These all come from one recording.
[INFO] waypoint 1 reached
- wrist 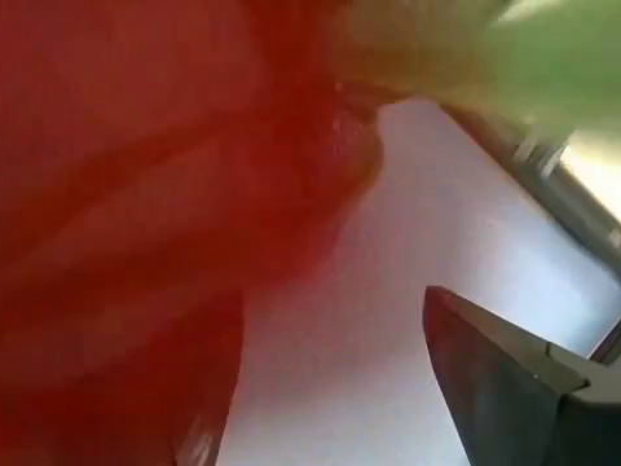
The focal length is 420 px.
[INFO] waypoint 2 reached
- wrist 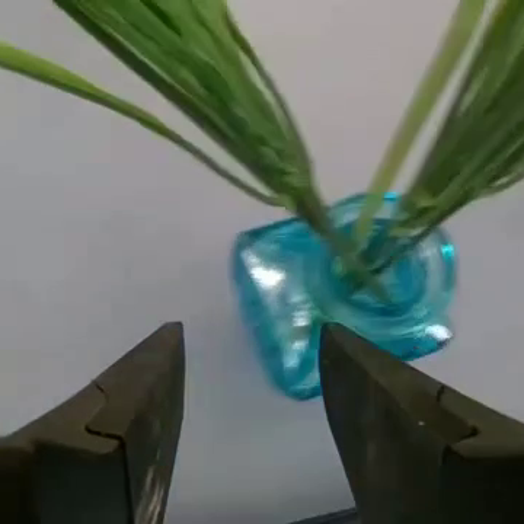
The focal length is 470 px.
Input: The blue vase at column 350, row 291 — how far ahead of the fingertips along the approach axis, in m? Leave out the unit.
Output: 0.048
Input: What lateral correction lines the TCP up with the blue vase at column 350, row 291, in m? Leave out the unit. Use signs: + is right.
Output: 0.036
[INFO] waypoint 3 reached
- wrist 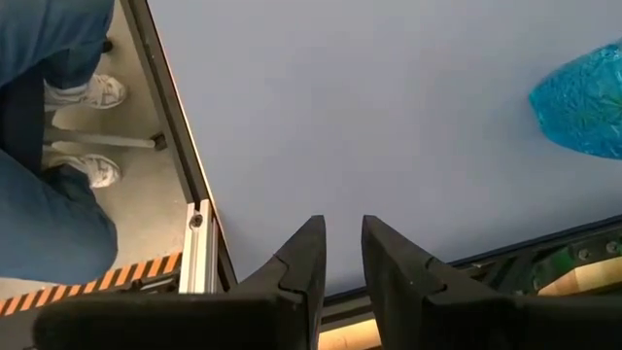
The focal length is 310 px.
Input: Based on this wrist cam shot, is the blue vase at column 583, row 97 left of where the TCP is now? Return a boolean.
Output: False
